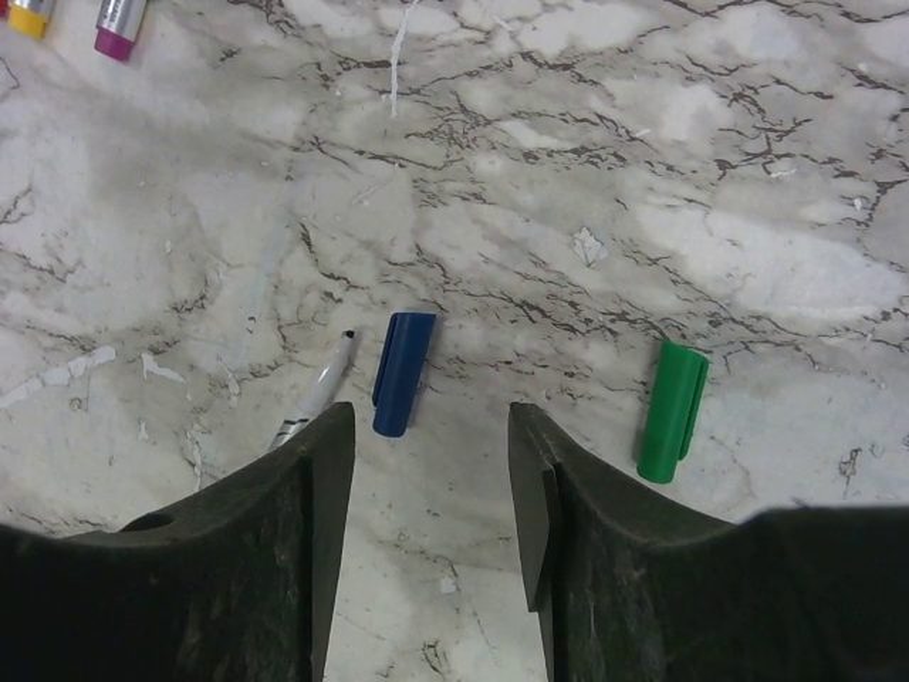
[request] If the robot turned its wrist camera as little as possible so that the magenta cap seen at (x=115, y=46) ended up dead centre, would it turn right or left?
[reply] left
[request] Hauling the blue cap seen at (x=408, y=334) over to the magenta cap seen at (x=115, y=46), which side of the blue cap seen at (x=408, y=334) is the leading side, left or right?
[reply] left
[request] Scanning this image right to left, as in Arabic, would you reach the green cap seen at (x=673, y=398) before or after the centre?
[reply] before
[request] If you covered the half of the photo that doesn't show the green cap seen at (x=673, y=398), which half would stay visible, left or right?
[reply] right
[request] If you index the photo as a matrix with rows counted from the top, does the blue cap seen at (x=408, y=334) sit in a later row than the magenta cap seen at (x=115, y=46)?
[reply] yes
[request] If you slide a sheet of paper up over the printed photo from its bottom edge, which of the magenta cap seen at (x=115, y=46) or the green cap seen at (x=673, y=398) gets hidden first?
[reply] the green cap
